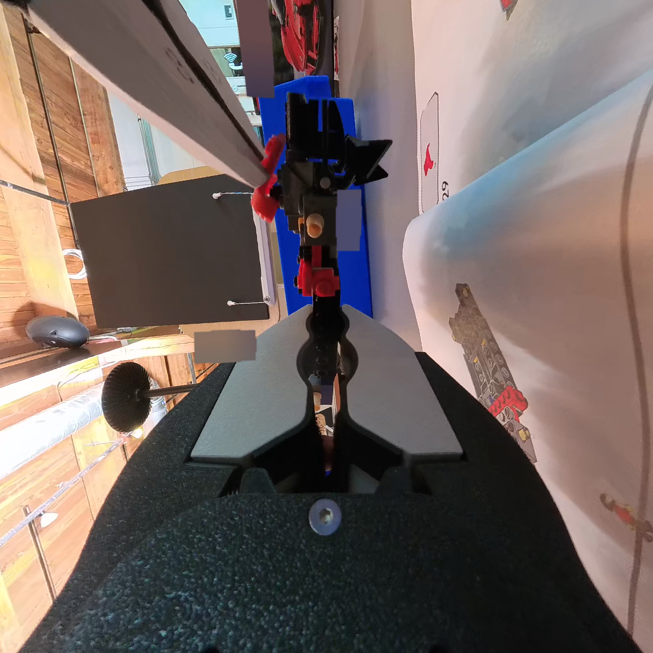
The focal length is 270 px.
farther from camera: point (x=622, y=279) or the open instruction booklet at (x=530, y=282)?
Options: point (x=622, y=279) | the open instruction booklet at (x=530, y=282)
the open instruction booklet at (x=530, y=282)
camera to point (x=388, y=436) distance pls
Options: 0.019m | 0.068m | 0.036m | 0.010m
0.068m
Is point (x=29, y=277) in front of point (x=249, y=452), as seen from the camera?
Options: No | Yes
No
Give me the depth of point (x=428, y=388).
Options: 0.171m | 0.081m | 0.039m | 0.360m
0.081m
Depth of point (x=521, y=156) from the viewer?
Options: 0.086m | 0.159m
0.086m
How far away from the viewer does point (x=463, y=146) sit?
Options: 0.063m | 0.117m
0.117m
In the actual world, point (x=622, y=279) is how far from the open instruction booklet at (x=530, y=282)?
Options: 0.026m | 0.014m
0.026m
